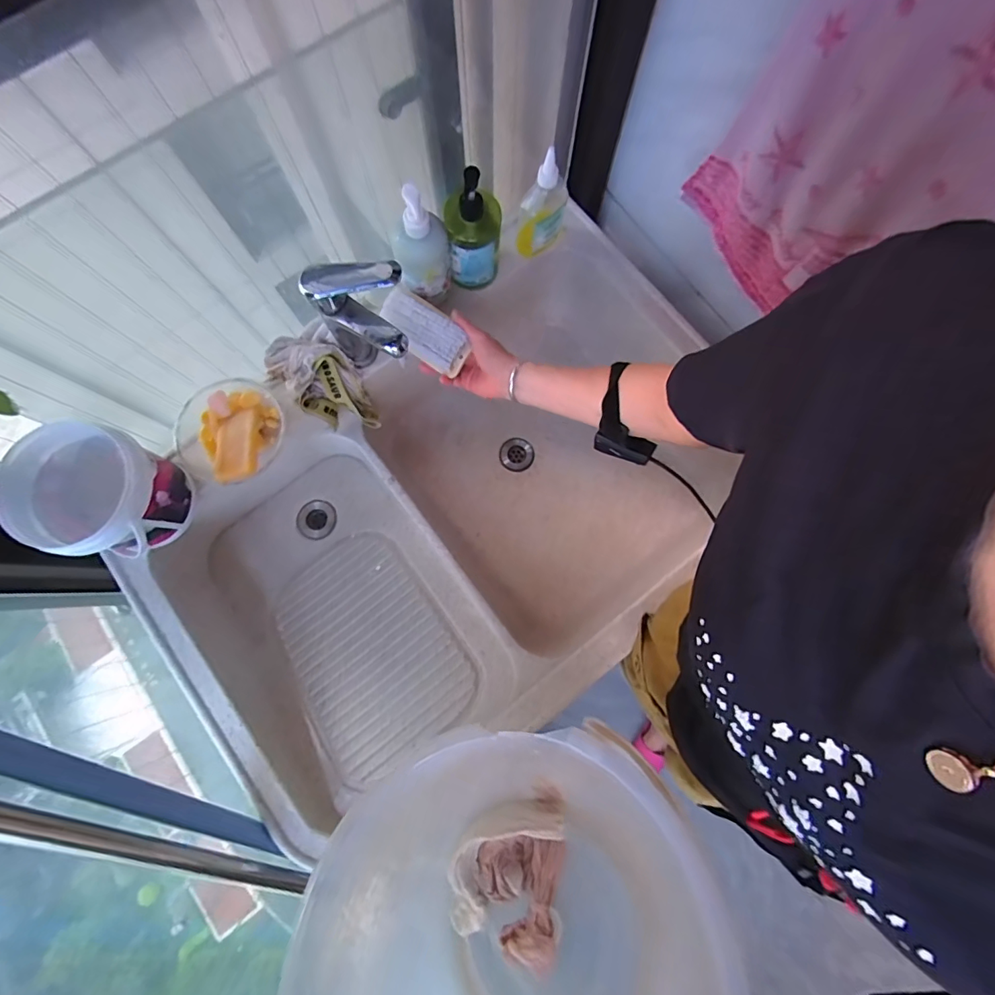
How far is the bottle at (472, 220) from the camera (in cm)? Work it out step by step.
Endpoints: (472, 165), (472, 289)
Physical size ≈ 16.6 cm
Size in pixels = 289 − 165 = 124 px
Focal length ≈ 470 px
Distance from the camera = focal length × physical size ÷ size in pixels = 470 × 16.6 ÷ 124 = 62.9 cm
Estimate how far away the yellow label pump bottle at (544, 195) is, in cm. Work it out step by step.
Endpoints: (553, 146), (530, 258)
Physical size ≈ 15.7 cm
Size in pixels = √((553 − 530)² + (258 − 146)²) = 114 px
Distance from the camera = focal length × physical size ÷ size in pixels = 470 × 15.7 ÷ 114 = 64.7 cm
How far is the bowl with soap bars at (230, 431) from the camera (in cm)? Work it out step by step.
Endpoints: (174, 431), (284, 431)
Physical size ≈ 14.8 cm
Size in pixels = 284 − 174 = 110 px
Distance from the camera = focal length × physical size ÷ size in pixels = 470 × 14.8 ÷ 110 = 63.2 cm
